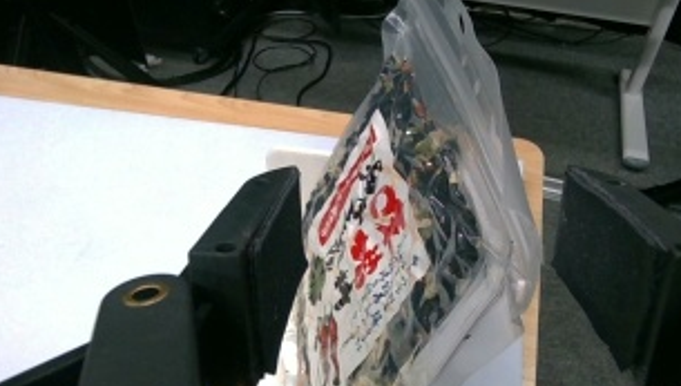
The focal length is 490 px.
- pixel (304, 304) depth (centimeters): 28.5
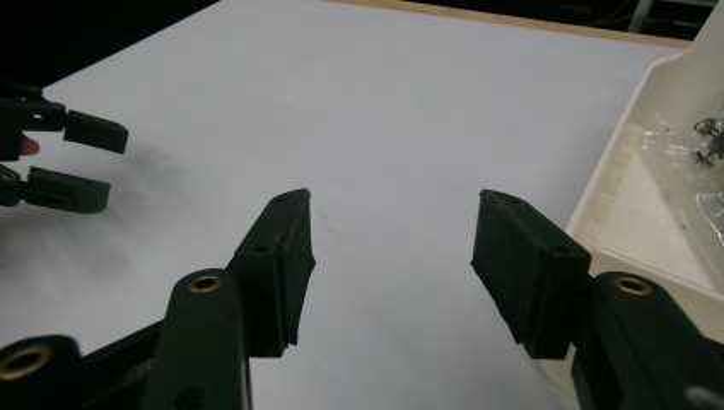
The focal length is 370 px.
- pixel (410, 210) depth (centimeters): 24.9
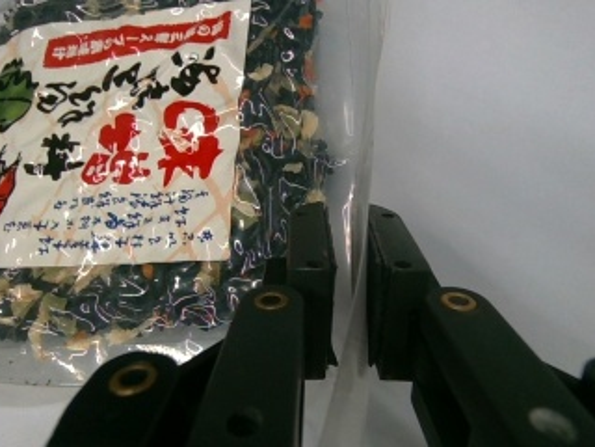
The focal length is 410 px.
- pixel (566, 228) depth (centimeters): 11.4
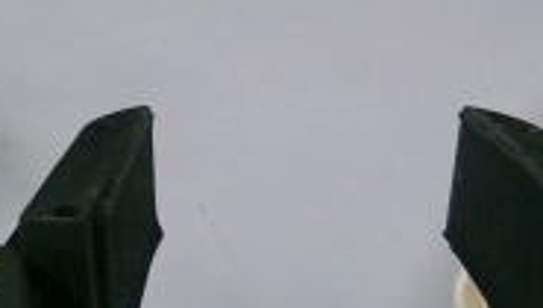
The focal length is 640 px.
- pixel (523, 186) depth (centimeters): 8.4
